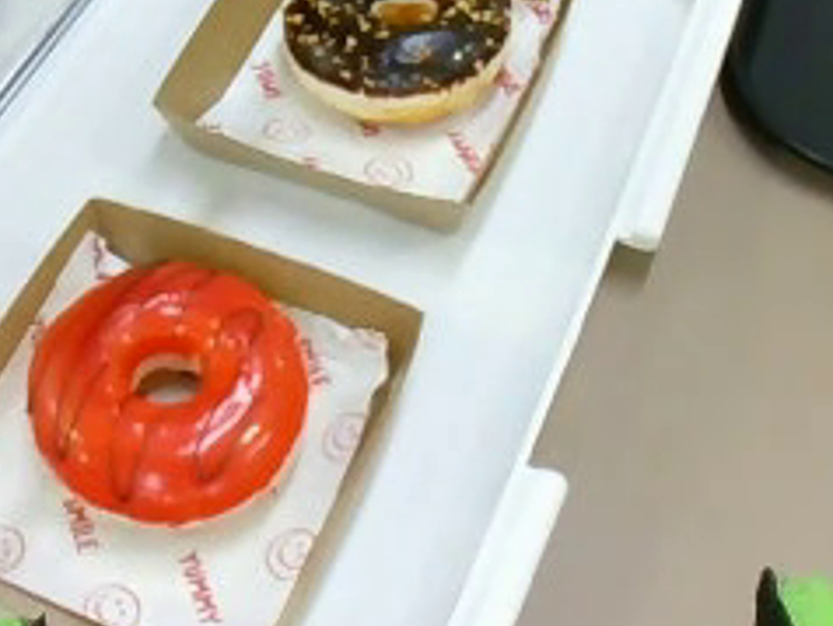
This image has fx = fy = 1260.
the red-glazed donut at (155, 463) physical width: 9cm.
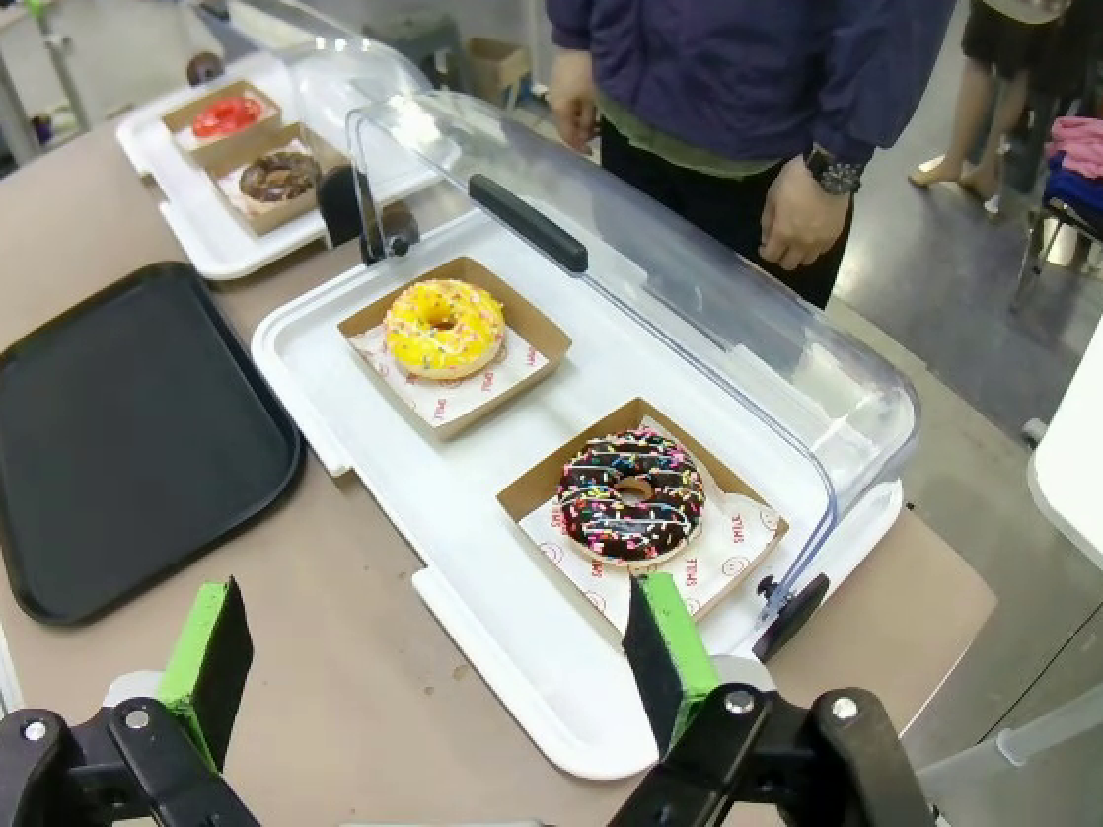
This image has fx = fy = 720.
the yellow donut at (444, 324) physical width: 9cm.
